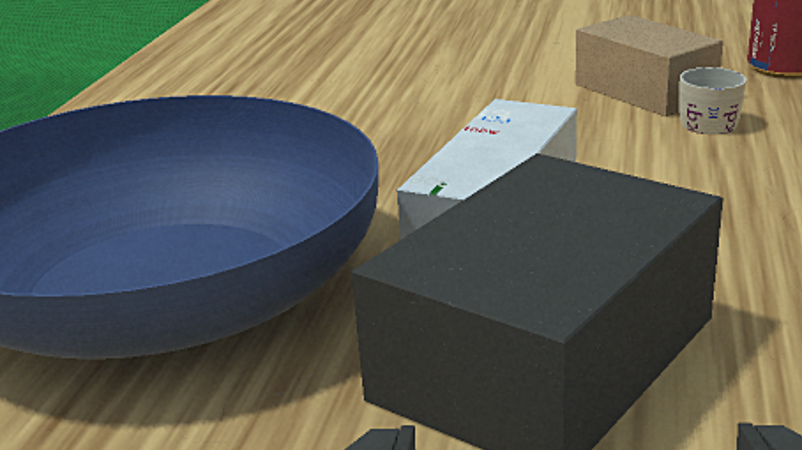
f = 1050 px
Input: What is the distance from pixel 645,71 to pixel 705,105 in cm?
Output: 5.4 cm
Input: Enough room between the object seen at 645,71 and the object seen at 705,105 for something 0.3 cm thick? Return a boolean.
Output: true
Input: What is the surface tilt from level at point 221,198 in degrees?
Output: 30°
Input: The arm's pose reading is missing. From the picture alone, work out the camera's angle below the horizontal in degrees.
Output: 27°
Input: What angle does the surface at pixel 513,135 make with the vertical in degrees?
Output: 90°
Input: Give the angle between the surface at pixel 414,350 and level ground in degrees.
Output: 90°
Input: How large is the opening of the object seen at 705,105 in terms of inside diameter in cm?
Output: 3.6 cm
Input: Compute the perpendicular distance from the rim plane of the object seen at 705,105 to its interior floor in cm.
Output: 2.4 cm
